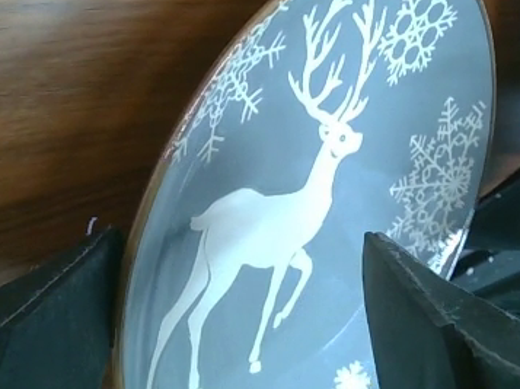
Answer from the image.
forward fingertip travel left to the plate at (309, 214) (millimeters) = 42
the plate at (309, 214) lateral offset from jaws (millimeters; count left as positive) = -21
